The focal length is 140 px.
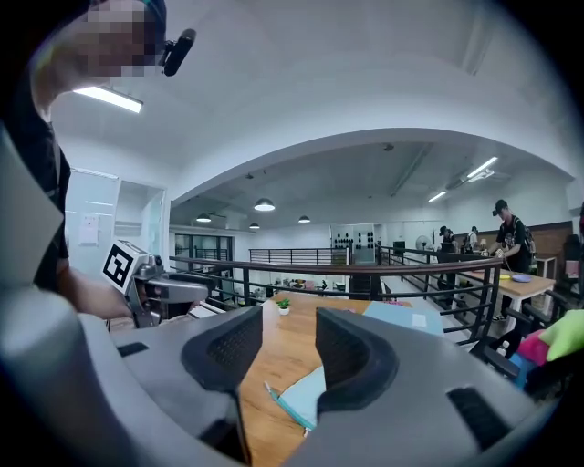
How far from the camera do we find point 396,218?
454.4 cm

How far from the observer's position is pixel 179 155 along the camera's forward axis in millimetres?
2123

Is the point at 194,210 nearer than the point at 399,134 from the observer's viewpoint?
No

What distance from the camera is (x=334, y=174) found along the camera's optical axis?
12.540 feet

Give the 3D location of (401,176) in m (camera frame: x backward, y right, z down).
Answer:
(-3.441, 3.412, -1.962)

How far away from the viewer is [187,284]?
0.601 ft

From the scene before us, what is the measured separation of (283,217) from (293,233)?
0.859 metres

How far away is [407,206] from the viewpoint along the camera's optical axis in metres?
4.337

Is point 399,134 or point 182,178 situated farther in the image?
point 182,178

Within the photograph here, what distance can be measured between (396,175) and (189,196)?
17.692 feet

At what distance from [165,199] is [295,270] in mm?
2734

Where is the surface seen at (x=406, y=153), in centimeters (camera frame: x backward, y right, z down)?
(-246.6, 278.8, -208.3)

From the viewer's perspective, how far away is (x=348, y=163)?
128.39 inches

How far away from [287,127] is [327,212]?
464.2cm

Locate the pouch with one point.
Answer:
[306,397]

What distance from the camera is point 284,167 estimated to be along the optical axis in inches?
137.16

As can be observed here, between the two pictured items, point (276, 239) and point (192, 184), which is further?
point (276, 239)

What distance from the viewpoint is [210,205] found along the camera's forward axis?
15.438 feet
